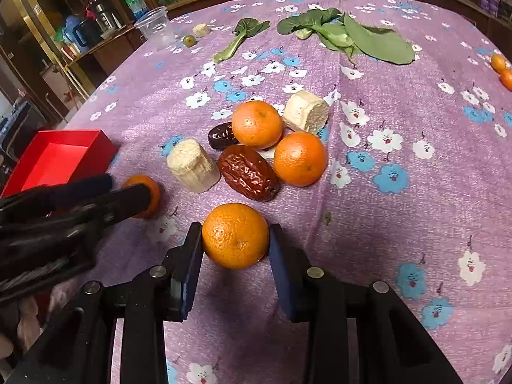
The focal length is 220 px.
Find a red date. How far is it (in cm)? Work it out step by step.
Location: (249, 172)
Edge pixels: (223, 150), (273, 198)
Size in the image = sqrt((273 - 223)**2 + (198 - 150)**2) = 69 px
Actual size ~ 4.5 cm
Depth = focal length * actual size / size in the image = 220 * 4.5 / 69 = 14.3 cm
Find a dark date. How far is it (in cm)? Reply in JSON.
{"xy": [221, 135], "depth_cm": 17.1}
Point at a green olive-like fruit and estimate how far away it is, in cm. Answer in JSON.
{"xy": [189, 41], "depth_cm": 34.9}
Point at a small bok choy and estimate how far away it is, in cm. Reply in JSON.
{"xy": [239, 38], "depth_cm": 29.7}
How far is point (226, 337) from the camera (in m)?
0.099
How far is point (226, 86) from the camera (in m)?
0.234
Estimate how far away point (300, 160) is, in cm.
12.3
